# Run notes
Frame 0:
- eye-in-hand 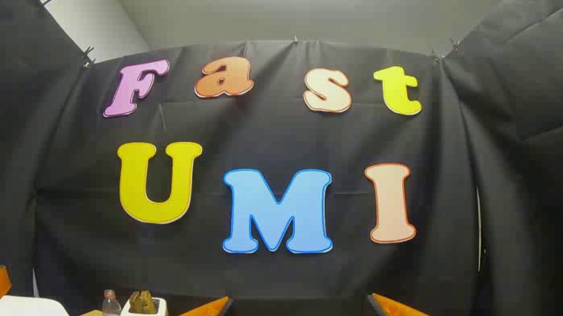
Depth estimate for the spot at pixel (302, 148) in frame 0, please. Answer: Close to 902 millimetres.
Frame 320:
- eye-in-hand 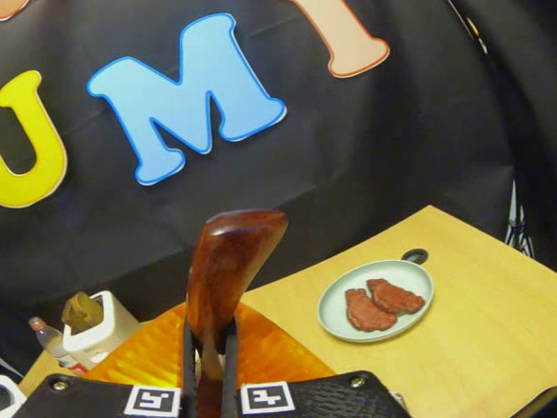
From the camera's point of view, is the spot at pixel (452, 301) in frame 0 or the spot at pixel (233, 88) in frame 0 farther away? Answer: The more distant is the spot at pixel (233, 88) in frame 0.
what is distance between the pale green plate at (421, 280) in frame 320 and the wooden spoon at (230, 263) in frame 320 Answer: 478 millimetres or so.
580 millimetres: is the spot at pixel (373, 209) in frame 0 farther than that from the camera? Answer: Yes
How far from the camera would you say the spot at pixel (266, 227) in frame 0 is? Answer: Roughly 786 millimetres from the viewpoint.
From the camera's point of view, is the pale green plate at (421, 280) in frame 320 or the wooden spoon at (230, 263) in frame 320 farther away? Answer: Probably the pale green plate.
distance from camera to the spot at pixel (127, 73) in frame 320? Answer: The depth is 519 millimetres.
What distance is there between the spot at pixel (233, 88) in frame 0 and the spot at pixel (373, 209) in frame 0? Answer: I get 742 millimetres.
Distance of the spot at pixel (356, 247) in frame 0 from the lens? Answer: Its depth is about 753 millimetres.
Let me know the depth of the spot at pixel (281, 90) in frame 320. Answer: About 586 millimetres from the camera.
